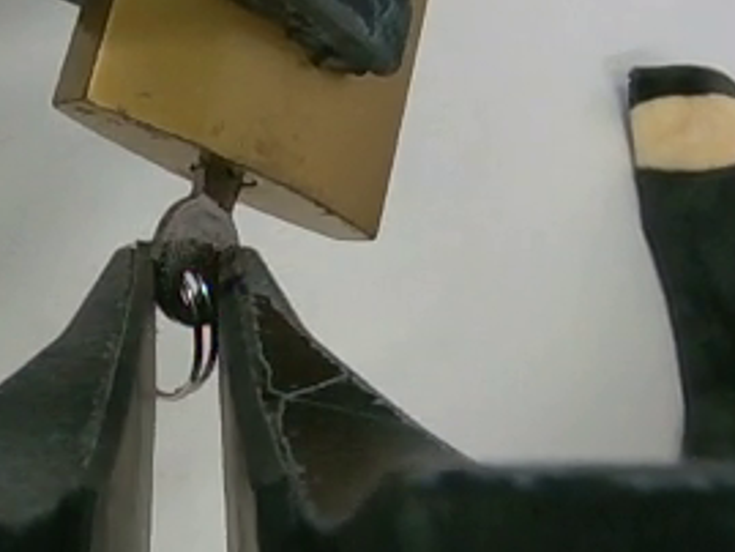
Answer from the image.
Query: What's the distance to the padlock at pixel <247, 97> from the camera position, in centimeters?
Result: 14.0 centimeters.
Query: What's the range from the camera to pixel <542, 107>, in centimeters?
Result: 42.1 centimeters.
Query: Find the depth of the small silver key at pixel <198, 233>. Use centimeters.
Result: 13.8 centimeters.
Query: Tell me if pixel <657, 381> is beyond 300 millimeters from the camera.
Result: Yes.
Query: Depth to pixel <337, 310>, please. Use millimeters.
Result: 330 millimeters.
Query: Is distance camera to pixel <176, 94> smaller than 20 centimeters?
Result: Yes.
